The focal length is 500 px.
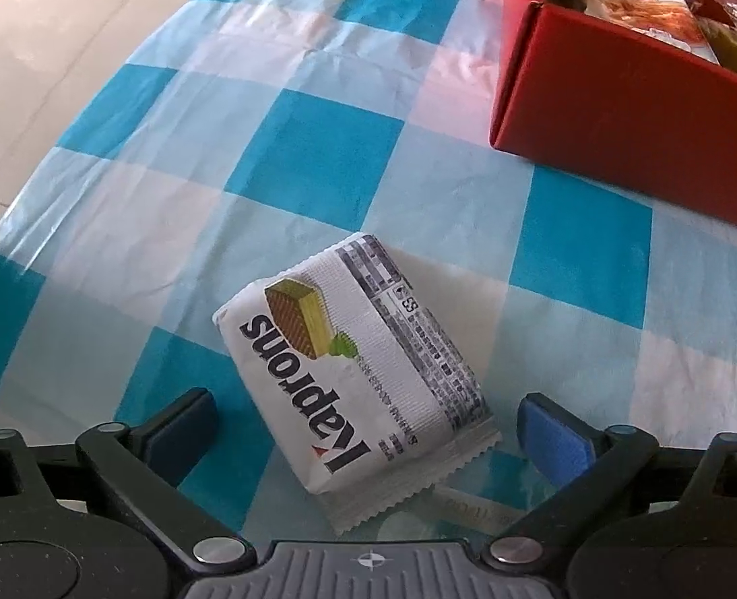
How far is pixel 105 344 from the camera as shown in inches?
6.29

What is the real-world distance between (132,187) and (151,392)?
8.3 centimetres

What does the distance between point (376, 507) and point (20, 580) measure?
10.5 centimetres

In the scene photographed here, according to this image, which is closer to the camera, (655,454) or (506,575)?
(506,575)

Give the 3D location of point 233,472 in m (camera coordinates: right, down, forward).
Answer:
(-0.042, 0.054, 0.146)

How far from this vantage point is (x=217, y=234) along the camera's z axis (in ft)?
0.57

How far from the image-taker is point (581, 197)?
0.18m

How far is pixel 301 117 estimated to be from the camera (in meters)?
0.19

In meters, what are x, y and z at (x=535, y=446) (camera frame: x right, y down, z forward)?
(0.045, 0.040, 0.128)

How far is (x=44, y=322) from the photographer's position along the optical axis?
163 millimetres

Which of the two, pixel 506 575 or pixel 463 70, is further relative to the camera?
pixel 463 70

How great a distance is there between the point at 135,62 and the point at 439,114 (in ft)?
0.49

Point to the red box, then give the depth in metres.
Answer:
(674, 133), 0.150 metres

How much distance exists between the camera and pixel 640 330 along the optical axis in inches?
6.45

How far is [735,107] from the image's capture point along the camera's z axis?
0.422 feet

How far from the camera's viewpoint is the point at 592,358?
16.0 cm

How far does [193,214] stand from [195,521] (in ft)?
0.44

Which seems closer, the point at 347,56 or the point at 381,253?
the point at 381,253
